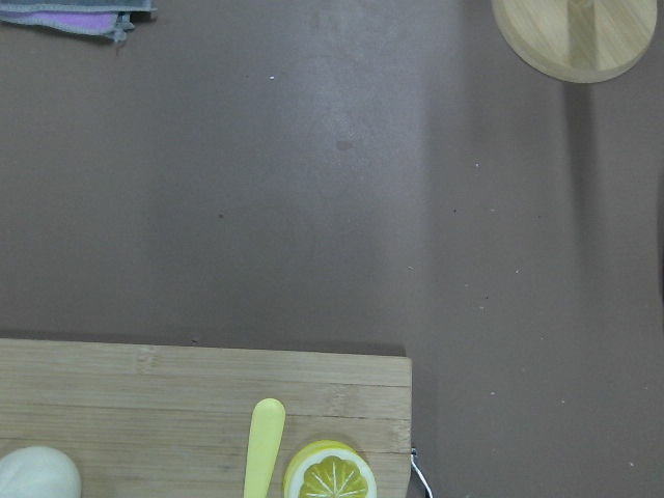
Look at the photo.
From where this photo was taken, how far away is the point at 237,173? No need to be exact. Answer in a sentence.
The camera is 38 cm from the point at 237,173.
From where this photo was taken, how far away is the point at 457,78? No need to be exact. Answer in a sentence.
The camera is 41 cm from the point at 457,78.
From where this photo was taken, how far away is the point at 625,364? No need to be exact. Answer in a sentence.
The camera is 37 cm from the point at 625,364.
